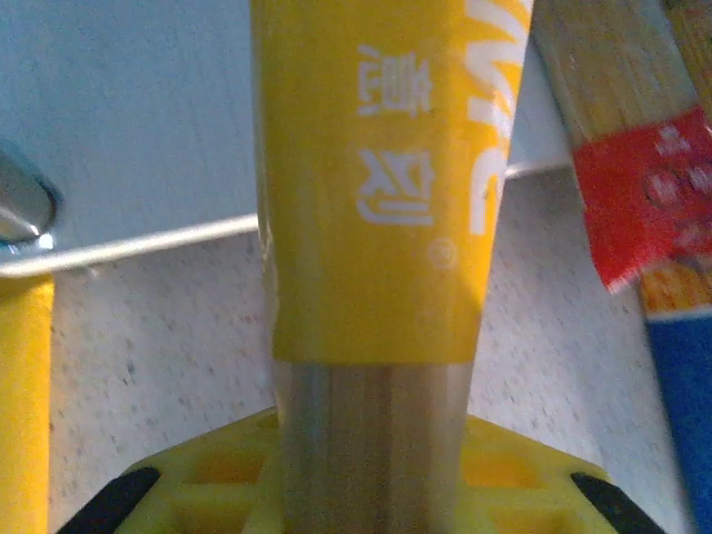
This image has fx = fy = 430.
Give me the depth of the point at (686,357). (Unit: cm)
Maybe 27.7 cm.
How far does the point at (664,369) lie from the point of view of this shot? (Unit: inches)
It's roughly 11.4 in from the lens.
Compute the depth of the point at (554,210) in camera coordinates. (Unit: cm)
30.6 cm or so.
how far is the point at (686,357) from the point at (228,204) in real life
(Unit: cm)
Approximately 29.7 cm.
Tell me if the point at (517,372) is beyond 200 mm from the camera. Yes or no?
yes
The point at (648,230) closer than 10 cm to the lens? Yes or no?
no
